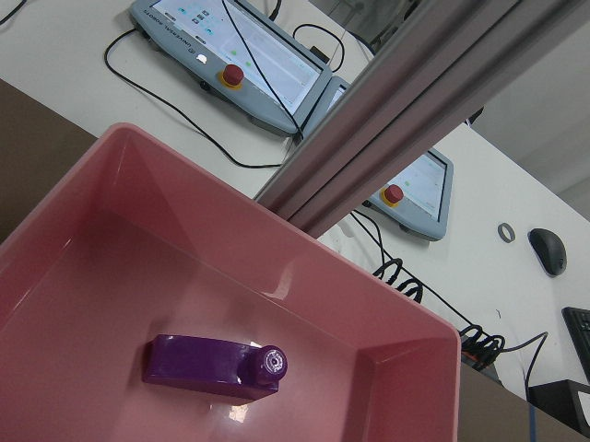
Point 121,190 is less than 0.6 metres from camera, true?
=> yes
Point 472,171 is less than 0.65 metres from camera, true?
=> no
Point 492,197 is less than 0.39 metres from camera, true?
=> no
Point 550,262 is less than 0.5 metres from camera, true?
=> no
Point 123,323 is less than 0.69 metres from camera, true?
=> yes
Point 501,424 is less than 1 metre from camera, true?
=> yes
